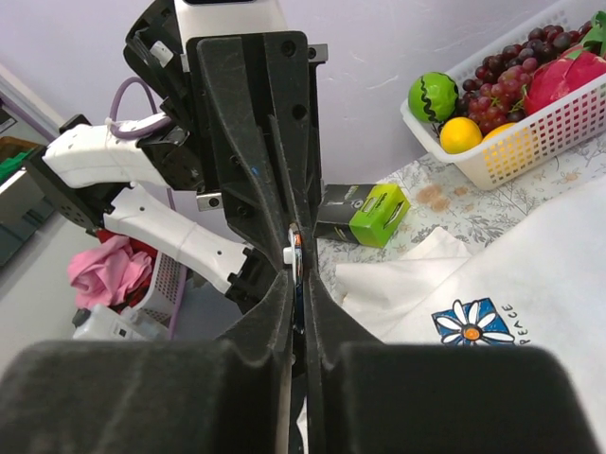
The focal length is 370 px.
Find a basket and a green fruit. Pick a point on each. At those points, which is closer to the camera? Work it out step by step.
Basket: at (573, 118), depth ≈ 46.5 cm
Green fruit: at (434, 92), depth ≈ 59.2 cm
Comparison: 46.5 < 59.2
Closer to the camera: basket
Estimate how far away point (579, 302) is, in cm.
37.4
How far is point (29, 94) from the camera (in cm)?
68.2
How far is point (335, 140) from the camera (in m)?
0.763
